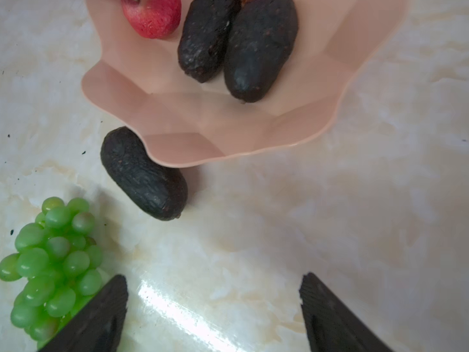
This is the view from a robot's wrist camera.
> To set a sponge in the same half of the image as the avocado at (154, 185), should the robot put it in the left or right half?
left
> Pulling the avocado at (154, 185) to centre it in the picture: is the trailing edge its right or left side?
left
